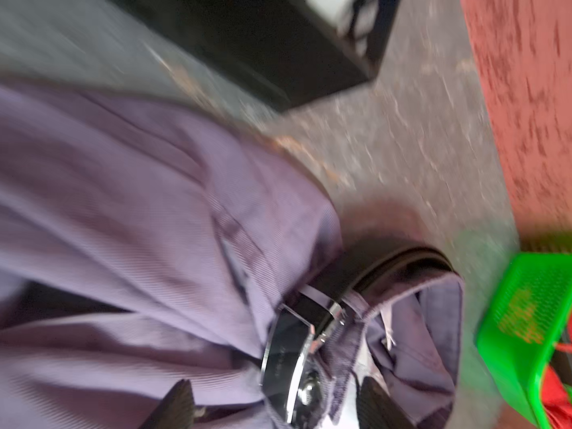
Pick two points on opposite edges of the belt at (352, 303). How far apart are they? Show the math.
Actual size ≈ 16.4 cm
Opposite edges: (267, 400), (408, 240)
Size in pixels = √((408 - 267)² + (400 - 240)²) = 213 px
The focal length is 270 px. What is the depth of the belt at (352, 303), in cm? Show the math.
Depth = focal length · actual size / size in pixels = 270 · 16.4 / 213 = 20.8 cm
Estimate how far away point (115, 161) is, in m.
0.141
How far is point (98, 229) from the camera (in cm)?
13.1
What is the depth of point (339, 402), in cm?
18.3
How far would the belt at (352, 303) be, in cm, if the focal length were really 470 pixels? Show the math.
Depth = focal length · actual size / size in pixels = 470 · 16.4 / 213 = 36.2 cm
